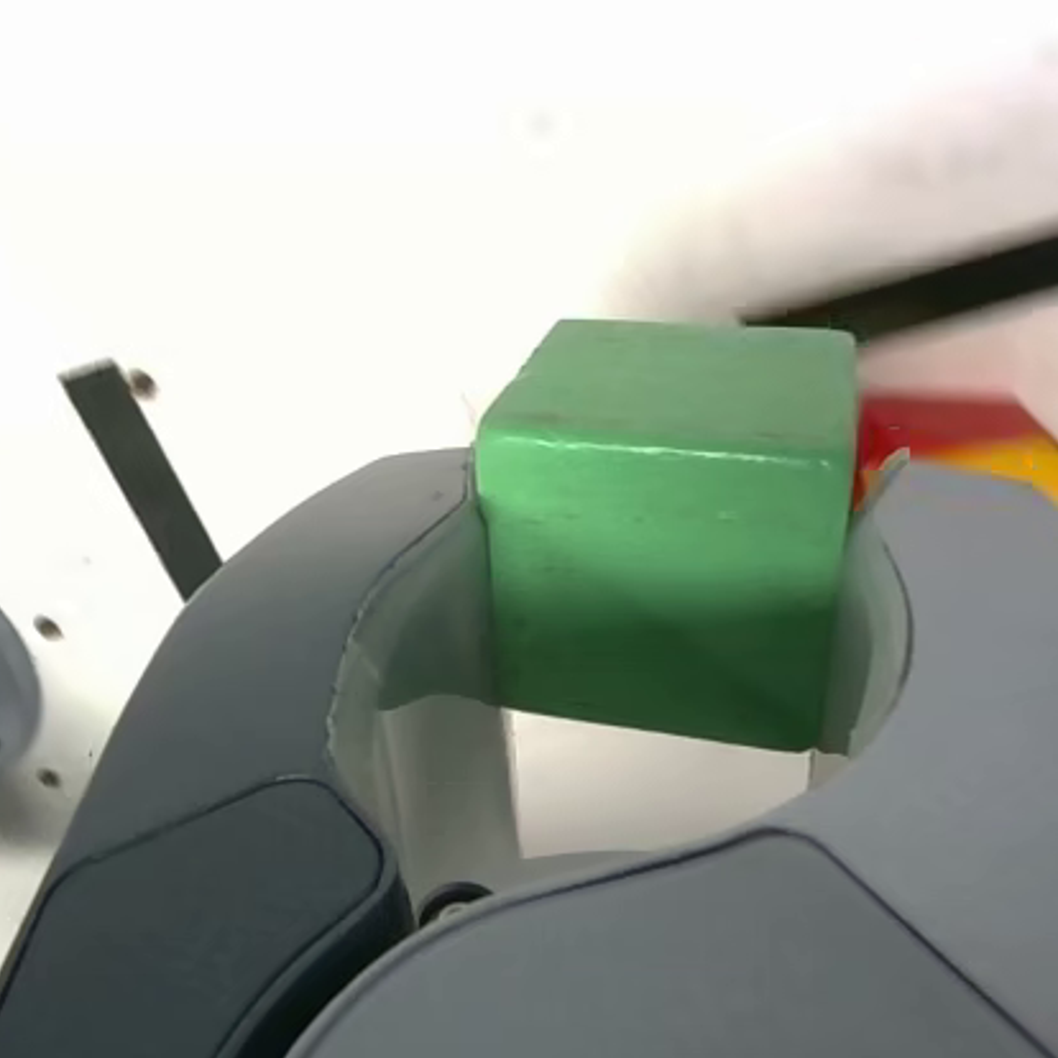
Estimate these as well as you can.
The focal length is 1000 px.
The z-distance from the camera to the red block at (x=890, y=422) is 255 millimetres.
